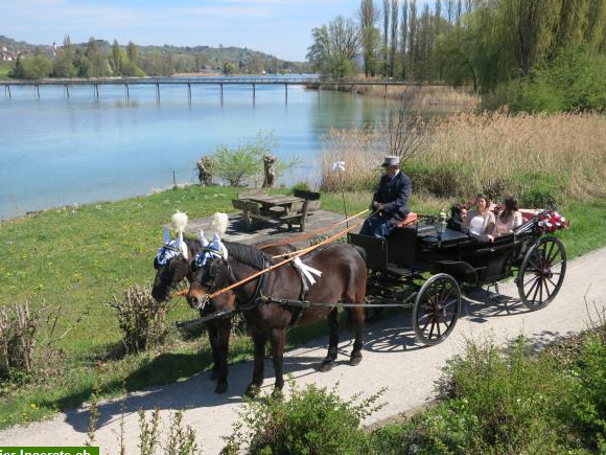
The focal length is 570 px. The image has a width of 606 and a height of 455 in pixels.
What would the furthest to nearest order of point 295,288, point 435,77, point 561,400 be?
1. point 435,77
2. point 295,288
3. point 561,400

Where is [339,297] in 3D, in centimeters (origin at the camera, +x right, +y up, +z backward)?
(40, -79, -637)

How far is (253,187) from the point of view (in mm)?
19514

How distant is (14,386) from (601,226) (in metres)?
11.7

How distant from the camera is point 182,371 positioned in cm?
646

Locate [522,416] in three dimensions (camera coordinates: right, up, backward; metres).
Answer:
(1.70, -1.46, -4.38)

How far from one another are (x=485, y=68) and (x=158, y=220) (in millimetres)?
31255

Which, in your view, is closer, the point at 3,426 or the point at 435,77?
the point at 3,426

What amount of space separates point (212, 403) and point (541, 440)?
10.4ft

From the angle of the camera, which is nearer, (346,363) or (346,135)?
(346,363)

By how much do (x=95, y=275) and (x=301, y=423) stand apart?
23.4 ft

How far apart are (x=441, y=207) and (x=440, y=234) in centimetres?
706

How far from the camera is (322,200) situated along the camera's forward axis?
16.2 m

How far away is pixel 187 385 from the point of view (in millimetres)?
6176

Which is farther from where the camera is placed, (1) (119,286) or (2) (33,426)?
(1) (119,286)

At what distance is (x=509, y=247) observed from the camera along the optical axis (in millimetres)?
7798

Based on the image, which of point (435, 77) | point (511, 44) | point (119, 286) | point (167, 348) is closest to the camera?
point (167, 348)

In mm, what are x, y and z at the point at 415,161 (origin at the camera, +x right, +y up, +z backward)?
(3326, 1950, -16805)

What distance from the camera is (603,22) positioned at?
29.9 meters

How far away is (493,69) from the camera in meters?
38.0

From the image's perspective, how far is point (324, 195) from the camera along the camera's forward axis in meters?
17.0

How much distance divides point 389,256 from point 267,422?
3.52m

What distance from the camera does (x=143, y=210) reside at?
16055 mm
